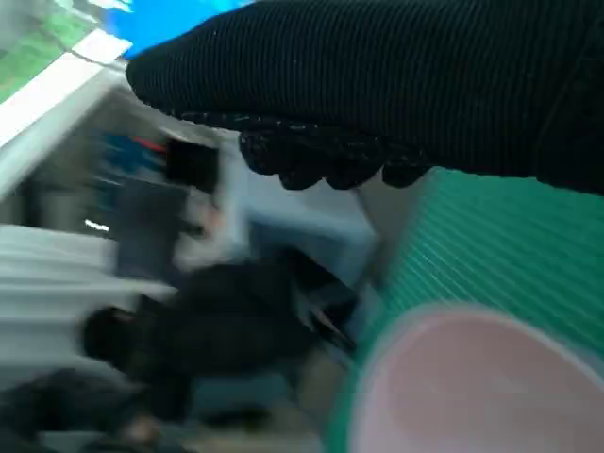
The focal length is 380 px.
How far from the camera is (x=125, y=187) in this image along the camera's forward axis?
1.81 m

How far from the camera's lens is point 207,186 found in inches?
82.21

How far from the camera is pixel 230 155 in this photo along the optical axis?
2.05 meters

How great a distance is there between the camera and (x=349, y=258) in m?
1.93

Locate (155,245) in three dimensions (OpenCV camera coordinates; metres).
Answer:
(-0.745, 0.106, 1.937)

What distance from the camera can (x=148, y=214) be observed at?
73.79 inches

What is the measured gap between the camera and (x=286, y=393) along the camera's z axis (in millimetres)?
1348

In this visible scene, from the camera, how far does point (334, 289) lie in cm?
162.9

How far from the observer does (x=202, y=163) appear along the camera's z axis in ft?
6.66

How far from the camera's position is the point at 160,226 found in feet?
6.24
